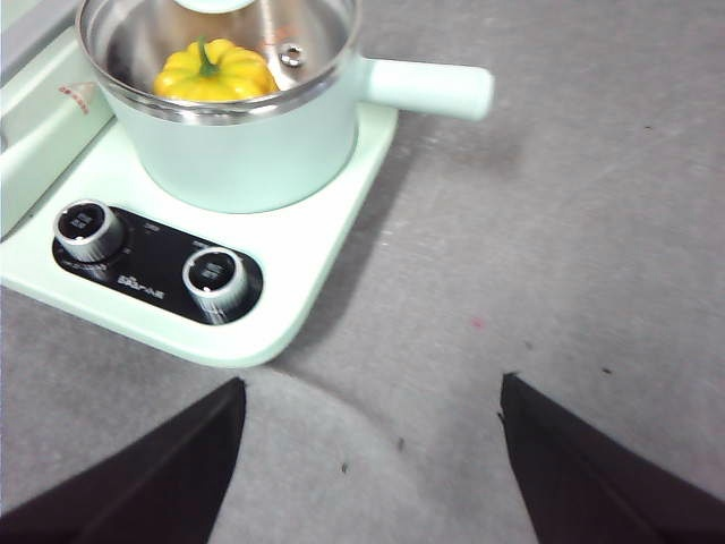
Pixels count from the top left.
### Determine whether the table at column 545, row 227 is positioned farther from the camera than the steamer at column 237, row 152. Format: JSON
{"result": true}

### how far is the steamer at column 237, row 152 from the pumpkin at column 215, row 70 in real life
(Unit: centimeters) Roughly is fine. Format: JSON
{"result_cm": 8}

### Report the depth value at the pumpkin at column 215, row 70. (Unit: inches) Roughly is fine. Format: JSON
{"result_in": 13}

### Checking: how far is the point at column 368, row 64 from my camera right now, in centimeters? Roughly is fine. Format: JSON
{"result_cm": 31}

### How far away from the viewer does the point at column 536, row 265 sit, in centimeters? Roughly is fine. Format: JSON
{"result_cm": 39}

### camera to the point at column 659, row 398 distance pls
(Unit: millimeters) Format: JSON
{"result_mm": 339}

